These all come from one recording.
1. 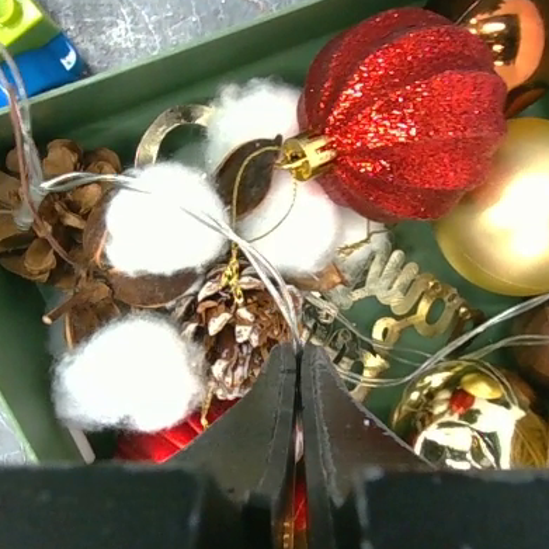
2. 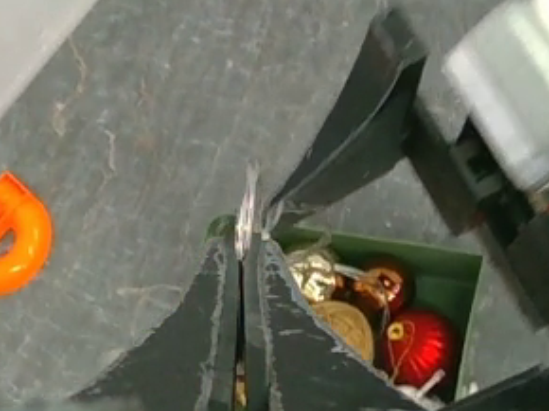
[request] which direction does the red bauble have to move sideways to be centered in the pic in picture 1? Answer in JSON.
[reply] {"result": "left"}
